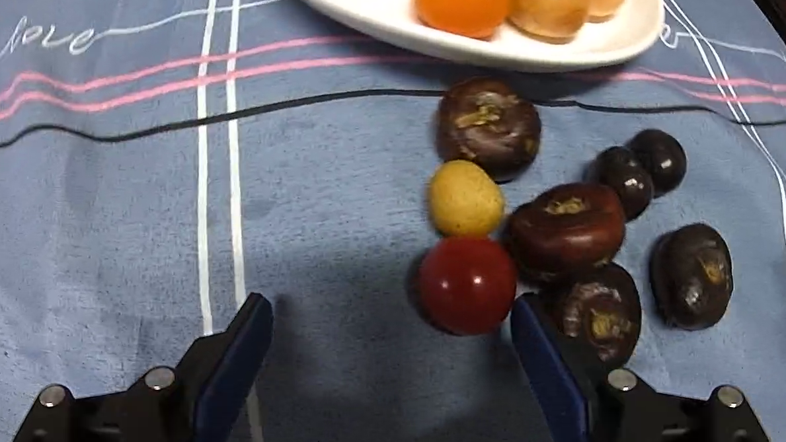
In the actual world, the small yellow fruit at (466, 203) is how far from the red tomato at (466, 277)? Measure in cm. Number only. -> 2.7
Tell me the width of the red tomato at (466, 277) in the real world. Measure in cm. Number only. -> 3.0
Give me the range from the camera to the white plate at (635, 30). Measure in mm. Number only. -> 181
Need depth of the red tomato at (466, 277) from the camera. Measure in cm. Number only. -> 11.6
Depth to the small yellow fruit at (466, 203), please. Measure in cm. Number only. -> 13.2
